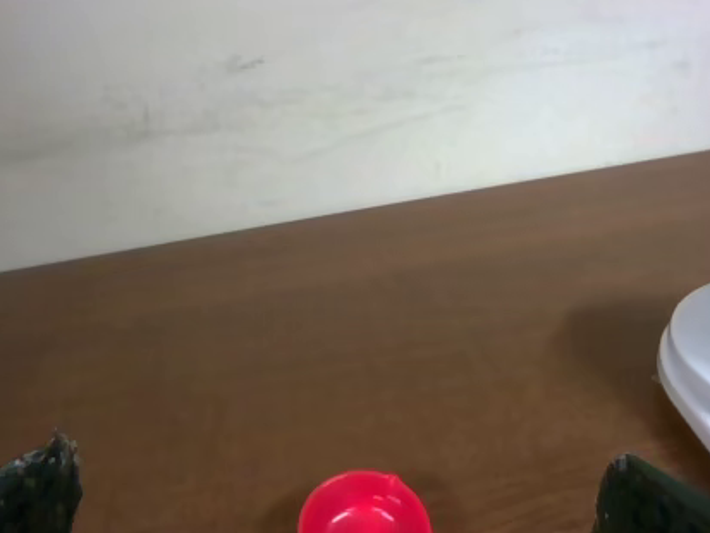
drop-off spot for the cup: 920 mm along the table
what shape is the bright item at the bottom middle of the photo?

it's round like a little cup or bowl, with a small pointed bit on its rim.

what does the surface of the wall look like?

it's pale with faint smudges and scuff marks.

What depth would a depth sensor at the camera report for the spot near (365, 532)? A rough figure will do. Tell me briefly.

The spot near (365, 532) sits about 27 cm away.

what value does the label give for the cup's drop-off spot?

920 mm

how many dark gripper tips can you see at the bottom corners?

two

